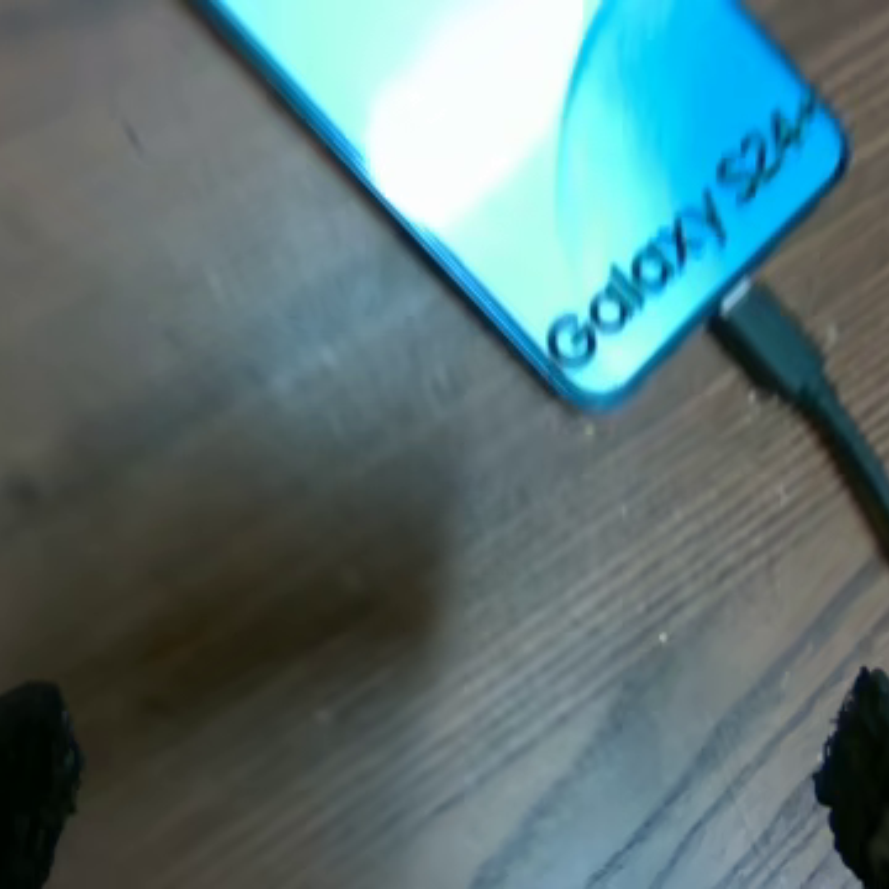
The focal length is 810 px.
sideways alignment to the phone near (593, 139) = right by 0.023 metres
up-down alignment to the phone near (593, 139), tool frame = up by 0.059 metres
